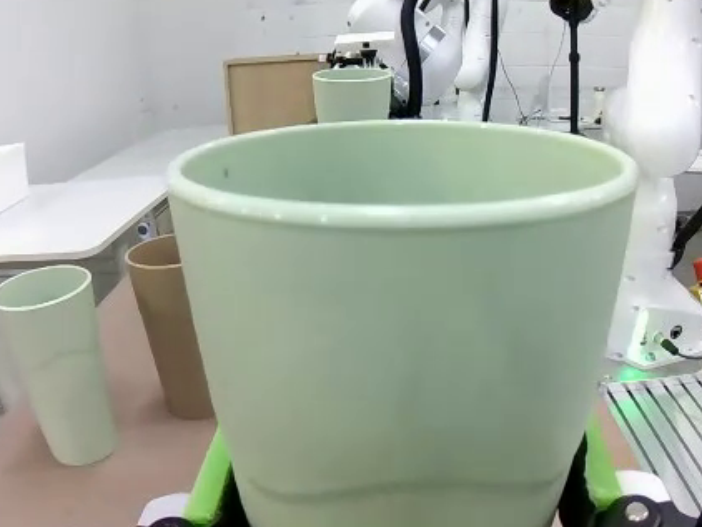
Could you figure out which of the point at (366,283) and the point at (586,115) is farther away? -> point at (586,115)
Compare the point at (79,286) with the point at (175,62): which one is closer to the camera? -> point at (79,286)
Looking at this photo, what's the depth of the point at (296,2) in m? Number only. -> 3.28
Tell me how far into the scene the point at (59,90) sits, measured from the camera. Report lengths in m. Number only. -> 2.27
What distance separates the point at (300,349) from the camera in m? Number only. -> 0.07
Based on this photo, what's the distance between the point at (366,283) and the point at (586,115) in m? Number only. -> 3.13
